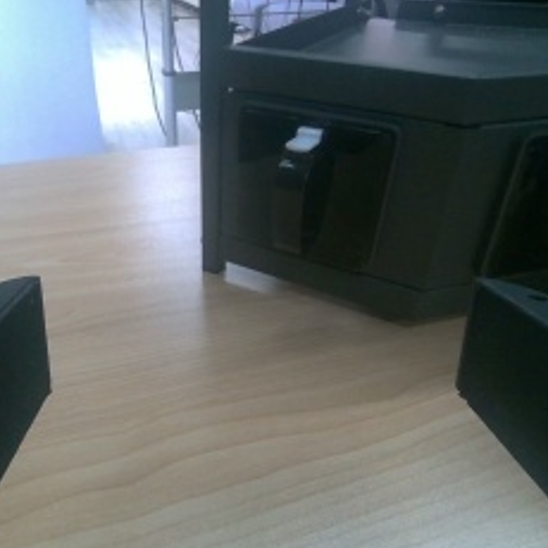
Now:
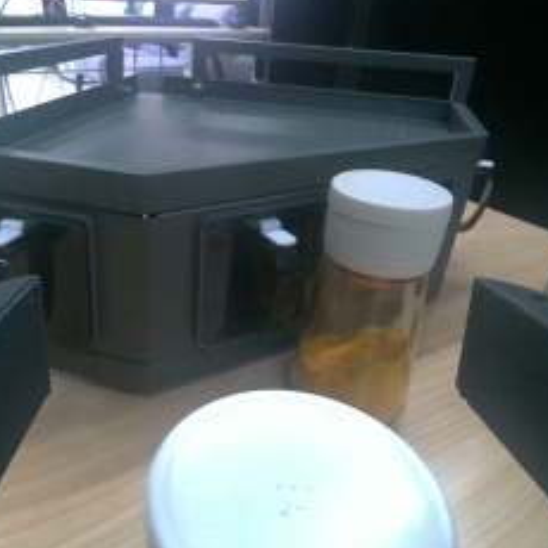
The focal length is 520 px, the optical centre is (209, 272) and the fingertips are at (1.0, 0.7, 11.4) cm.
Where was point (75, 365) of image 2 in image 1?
[336, 286]
